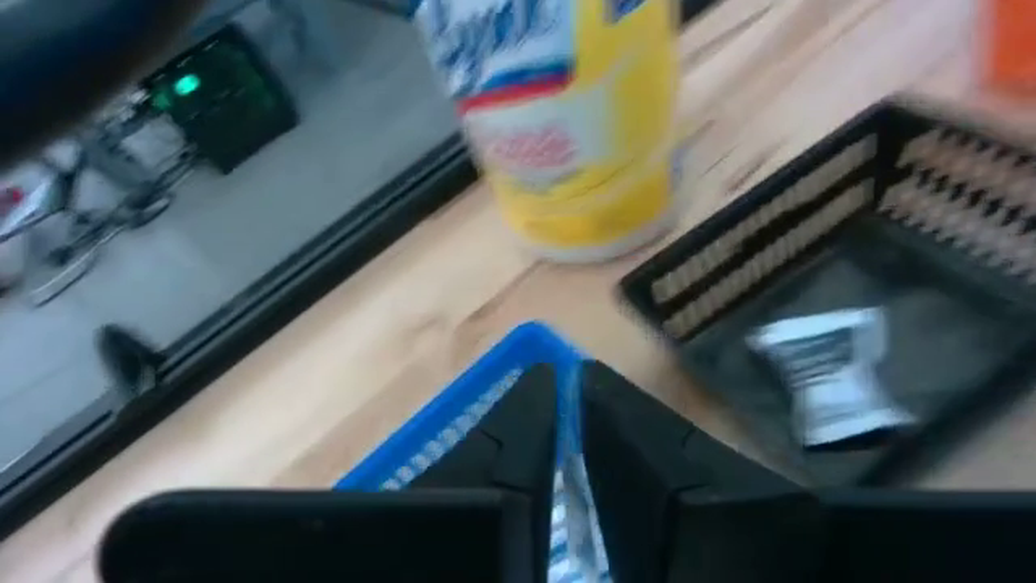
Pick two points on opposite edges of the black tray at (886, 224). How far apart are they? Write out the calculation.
Real span ≈ 12.0 cm
Edges: (787, 165), (973, 425)
Span in pixels = √((973 − 787)² + (425 − 165)²) = 320 px
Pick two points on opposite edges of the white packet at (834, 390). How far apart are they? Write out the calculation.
Real span ≈ 5.3 cm
Edges: (812, 316), (848, 436)
Span in pixels = √((848 − 812)² + (436 − 316)²) = 125 px
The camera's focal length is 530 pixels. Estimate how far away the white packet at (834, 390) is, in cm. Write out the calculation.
Depth = focal length × real span / span in pixels = 530 × 5.3 / 125 = 22.5 cm
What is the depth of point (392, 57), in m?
2.661
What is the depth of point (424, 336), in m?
0.300
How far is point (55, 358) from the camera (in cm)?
186.9
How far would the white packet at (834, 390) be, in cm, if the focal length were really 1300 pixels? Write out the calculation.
Depth = focal length × real span / span in pixels = 1300 × 5.3 / 125 = 55.1 cm
